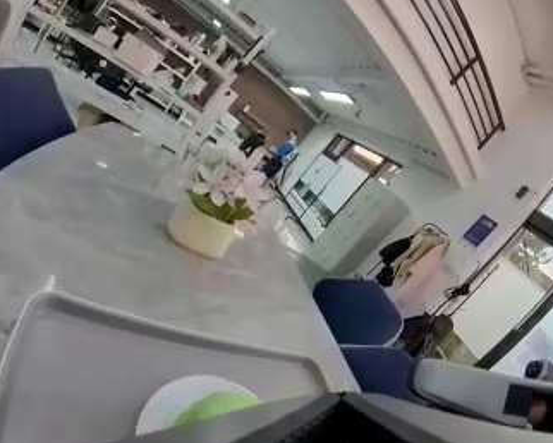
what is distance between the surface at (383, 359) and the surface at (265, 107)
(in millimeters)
6294 millimeters.
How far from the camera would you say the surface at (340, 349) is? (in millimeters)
546 millimeters.
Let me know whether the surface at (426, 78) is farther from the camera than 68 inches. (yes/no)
Yes.
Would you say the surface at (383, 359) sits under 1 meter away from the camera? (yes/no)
Yes.
